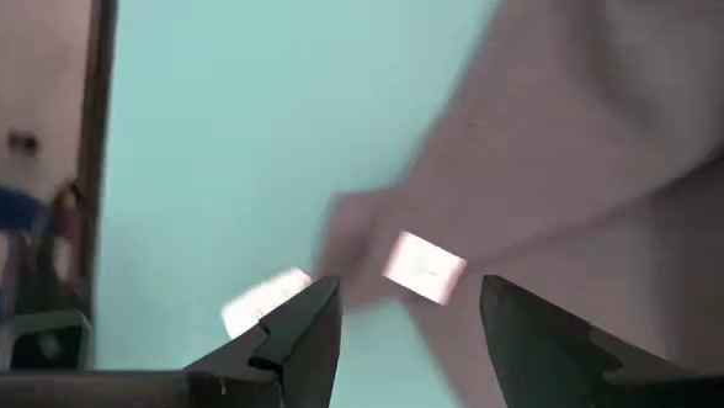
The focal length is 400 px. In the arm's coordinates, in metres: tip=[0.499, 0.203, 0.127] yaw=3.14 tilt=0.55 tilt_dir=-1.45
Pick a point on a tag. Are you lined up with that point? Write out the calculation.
Tag: pixel (425, 264)
Spot straight below the gripper: (405, 294)
Gap right in the picture ≈ 0.011 m
Gap up in the picture ≈ 0.016 m
Picture right, in the arm's axes = (cos(yaw), sin(yaw)) = (cos(3.14), sin(3.14)) = (-1.000, 0.002)
Picture up, in the arm's axes = (-sin(yaw), cos(yaw)) = (-0.002, -1.000)
Move = gap right · picture right + gap up · picture up = 0.011 · (-1.000, 0.002) + 0.016 · (-0.002, -1.000) = (-0.011, -0.016) m
New position = tip + move = (0.499, 0.203) + (-0.011, -0.016) = (0.488, 0.187) m
Length of the move = √((-0.011)² + (-0.016)²) = 0.019 m
Lined up (within 0.02 m)? 0.019 < 0.02, so yes
